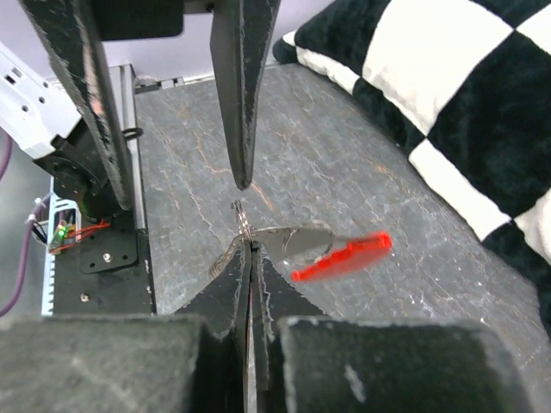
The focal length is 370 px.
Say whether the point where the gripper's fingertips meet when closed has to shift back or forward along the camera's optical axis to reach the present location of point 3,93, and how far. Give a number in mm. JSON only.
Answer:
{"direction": "forward", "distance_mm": 174}

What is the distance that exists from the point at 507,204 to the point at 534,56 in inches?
6.12

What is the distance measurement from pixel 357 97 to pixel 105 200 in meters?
0.389

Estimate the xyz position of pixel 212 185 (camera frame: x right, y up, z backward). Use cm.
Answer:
(-8.9, 3.0, -51.9)

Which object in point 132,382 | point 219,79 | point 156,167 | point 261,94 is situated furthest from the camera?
point 261,94

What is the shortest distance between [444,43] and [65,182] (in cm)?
45.8

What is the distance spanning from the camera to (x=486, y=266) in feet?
1.493

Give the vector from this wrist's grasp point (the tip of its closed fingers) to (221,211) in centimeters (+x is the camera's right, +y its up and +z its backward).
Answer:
(-6.3, 1.1, -34.7)

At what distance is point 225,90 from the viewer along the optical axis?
0.153m

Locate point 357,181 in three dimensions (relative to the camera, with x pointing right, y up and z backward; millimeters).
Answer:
(113, 34, -523)

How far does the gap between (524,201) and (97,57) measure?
437 millimetres

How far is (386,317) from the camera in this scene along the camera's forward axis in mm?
420

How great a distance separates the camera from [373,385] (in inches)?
1.19

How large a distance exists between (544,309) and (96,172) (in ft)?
1.657

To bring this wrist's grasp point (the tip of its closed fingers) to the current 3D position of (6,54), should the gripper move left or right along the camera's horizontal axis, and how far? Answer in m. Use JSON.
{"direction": "left", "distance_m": 0.239}

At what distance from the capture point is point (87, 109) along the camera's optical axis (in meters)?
0.123

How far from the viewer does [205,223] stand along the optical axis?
1.593ft

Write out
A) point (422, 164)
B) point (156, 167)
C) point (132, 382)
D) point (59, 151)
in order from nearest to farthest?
point (132, 382) → point (59, 151) → point (422, 164) → point (156, 167)

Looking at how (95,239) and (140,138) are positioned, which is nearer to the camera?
(95,239)

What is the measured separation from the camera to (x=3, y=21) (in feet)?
1.813

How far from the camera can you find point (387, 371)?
31mm

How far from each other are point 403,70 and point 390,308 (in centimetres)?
30.2

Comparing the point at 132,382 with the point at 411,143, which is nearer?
the point at 132,382

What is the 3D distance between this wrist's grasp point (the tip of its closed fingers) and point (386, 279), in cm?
33.4

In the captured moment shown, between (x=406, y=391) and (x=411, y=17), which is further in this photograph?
(x=411, y=17)

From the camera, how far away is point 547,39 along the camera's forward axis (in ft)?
1.283

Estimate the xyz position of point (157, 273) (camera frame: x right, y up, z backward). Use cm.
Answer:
(-14.4, -8.1, -44.6)
